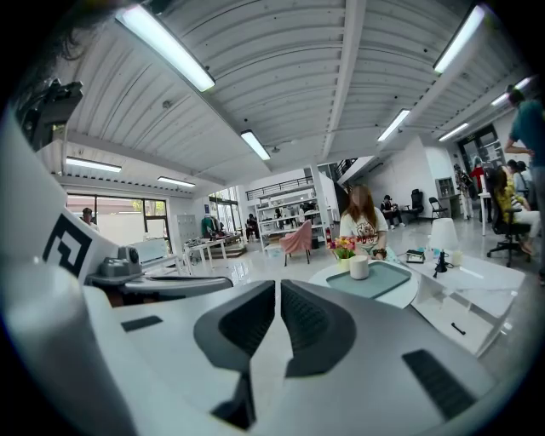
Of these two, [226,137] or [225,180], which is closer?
[226,137]

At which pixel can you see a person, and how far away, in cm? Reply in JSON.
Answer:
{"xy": [365, 223], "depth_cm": 109.9}

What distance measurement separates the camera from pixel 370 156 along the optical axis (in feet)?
12.335

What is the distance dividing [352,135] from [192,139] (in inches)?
149.24

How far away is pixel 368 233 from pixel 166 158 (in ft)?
12.830

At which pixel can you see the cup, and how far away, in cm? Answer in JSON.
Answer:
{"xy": [359, 266], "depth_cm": 48.2}

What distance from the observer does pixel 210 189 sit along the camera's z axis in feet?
15.010

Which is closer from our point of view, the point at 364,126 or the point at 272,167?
the point at 364,126

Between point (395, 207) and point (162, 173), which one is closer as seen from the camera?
point (162, 173)

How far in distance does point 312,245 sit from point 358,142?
3.355 m

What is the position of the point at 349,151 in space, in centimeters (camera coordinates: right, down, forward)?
(234.3, -212.9, 365.3)

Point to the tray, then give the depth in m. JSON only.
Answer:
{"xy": [379, 282], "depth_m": 0.421}

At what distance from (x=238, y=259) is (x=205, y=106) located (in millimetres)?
3734

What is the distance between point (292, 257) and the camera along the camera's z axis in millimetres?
3083

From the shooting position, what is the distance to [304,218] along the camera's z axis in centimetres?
383.5

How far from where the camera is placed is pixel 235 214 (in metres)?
4.871

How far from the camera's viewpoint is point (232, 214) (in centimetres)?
485.5

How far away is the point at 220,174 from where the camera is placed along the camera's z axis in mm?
3863

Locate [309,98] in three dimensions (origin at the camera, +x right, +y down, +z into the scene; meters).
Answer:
(0.514, -1.928, 1.641)

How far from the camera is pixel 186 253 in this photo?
239.9 cm
